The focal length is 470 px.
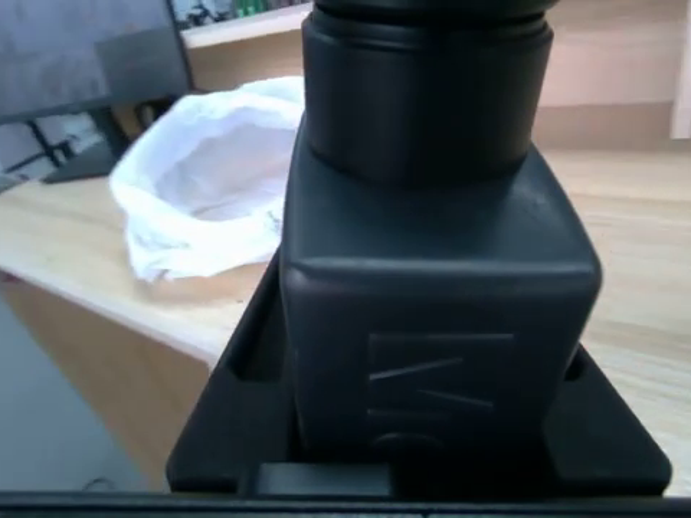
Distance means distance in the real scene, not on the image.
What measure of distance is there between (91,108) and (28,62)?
0.16 m

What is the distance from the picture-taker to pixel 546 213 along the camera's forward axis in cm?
6.1

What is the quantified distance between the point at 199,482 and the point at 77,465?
1879mm

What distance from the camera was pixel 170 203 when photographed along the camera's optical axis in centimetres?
56.2

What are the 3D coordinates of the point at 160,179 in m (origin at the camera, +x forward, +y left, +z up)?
(0.554, 0.217, 0.093)

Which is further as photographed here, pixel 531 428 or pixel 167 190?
pixel 167 190

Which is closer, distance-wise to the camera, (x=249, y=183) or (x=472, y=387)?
(x=472, y=387)

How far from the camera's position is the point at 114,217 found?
67.2 cm

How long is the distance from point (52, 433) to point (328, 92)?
2.10 meters

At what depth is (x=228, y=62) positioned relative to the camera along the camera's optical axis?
869mm

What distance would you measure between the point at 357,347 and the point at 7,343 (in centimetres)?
281.2

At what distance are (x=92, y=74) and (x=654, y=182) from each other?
88.0 centimetres

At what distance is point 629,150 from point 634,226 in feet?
0.46

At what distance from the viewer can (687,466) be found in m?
0.22

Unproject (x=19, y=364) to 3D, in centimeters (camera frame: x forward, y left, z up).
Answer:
(215.3, 147.9, -48.0)

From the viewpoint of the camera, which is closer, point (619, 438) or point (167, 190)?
point (619, 438)

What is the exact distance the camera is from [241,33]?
27.59 inches

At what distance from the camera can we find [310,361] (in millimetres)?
61

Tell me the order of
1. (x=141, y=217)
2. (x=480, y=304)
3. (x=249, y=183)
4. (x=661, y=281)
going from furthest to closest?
(x=249, y=183)
(x=141, y=217)
(x=661, y=281)
(x=480, y=304)

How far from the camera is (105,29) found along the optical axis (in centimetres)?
80.1

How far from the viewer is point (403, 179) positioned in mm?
63

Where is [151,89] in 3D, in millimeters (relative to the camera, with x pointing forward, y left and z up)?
(809, 331, 289)

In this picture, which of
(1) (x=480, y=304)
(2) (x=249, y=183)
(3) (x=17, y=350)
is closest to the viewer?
(1) (x=480, y=304)
